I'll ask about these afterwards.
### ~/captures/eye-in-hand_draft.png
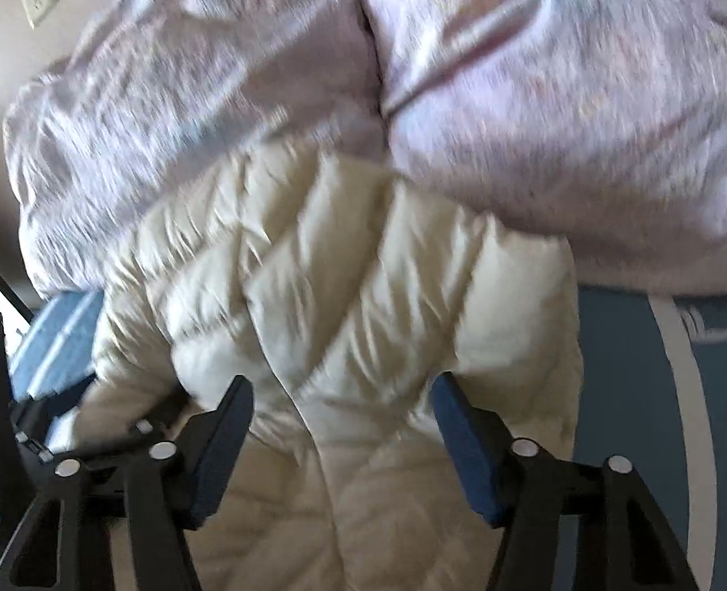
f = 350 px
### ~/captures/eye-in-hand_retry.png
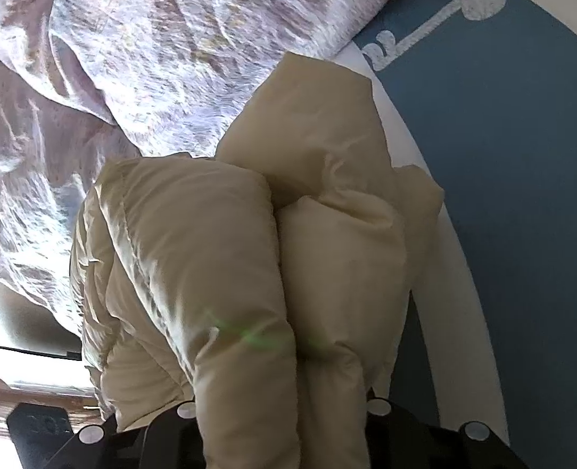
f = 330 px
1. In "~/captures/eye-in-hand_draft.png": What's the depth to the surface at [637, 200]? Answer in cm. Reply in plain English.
The estimated depth of the surface at [637, 200] from the camera is 18.0 centimetres.
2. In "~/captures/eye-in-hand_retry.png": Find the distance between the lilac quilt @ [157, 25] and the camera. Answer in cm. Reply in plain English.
The camera sees the lilac quilt @ [157, 25] at a depth of 18.1 centimetres.
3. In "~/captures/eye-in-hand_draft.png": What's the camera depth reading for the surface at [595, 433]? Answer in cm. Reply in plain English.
The depth at the surface at [595, 433] is 15.7 centimetres.
